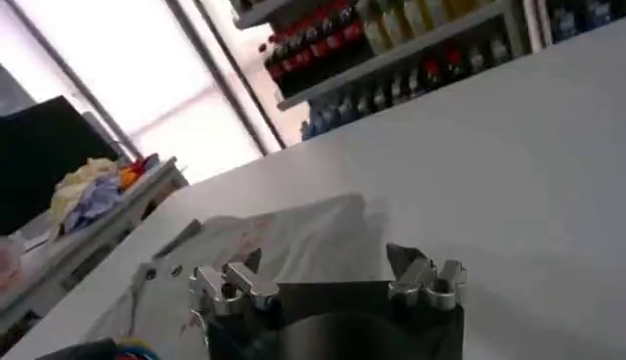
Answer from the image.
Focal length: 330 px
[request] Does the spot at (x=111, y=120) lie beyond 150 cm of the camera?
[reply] Yes
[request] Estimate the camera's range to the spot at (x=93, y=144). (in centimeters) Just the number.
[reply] 134.1
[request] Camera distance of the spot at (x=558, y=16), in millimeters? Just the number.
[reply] 1018
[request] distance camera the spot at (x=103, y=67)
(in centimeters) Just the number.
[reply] 239.5
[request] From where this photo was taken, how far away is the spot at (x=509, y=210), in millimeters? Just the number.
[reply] 226
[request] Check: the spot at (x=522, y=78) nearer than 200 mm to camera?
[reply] No
